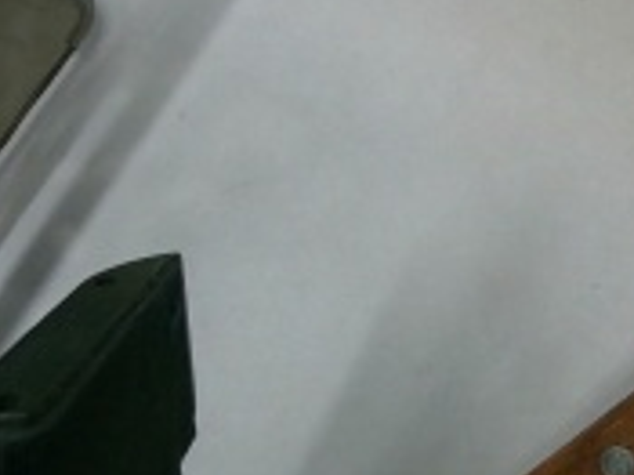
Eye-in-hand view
- the surface at (331, 440) depth from viewpoint: 0.14 metres.
- the surface at (610, 302) z distance from camera: 0.15 metres.
- viewer distance to the surface at (295, 106): 0.17 metres.
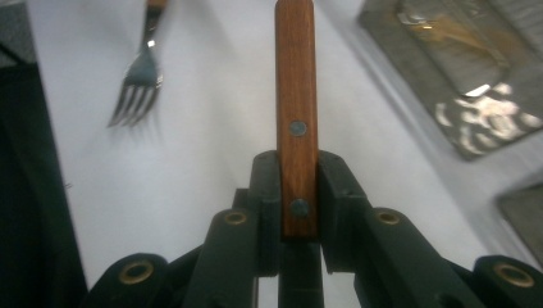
- the surface at (178, 211) depth from viewpoint: 0.16 metres.
- the handle located at (295, 77) z distance from camera: 0.09 metres.
- viewer distance to the surface at (219, 22): 0.22 metres.
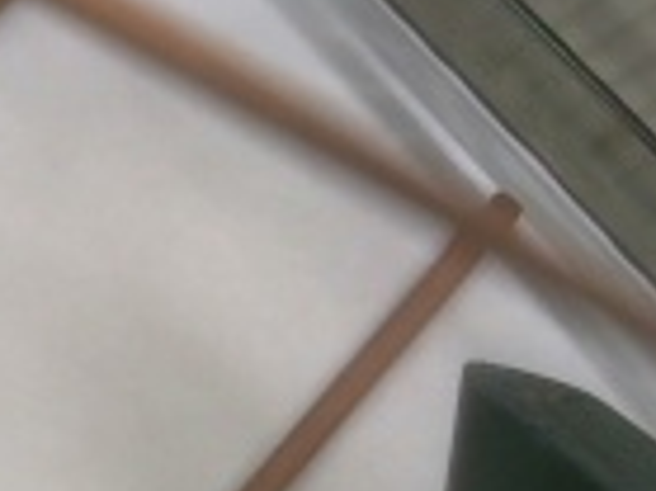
- the surface at (252, 200) depth from viewpoint: 0.24 metres.
- the surface at (162, 115) z distance from camera: 0.25 metres.
- viewer distance to the surface at (398, 347): 0.24 metres.
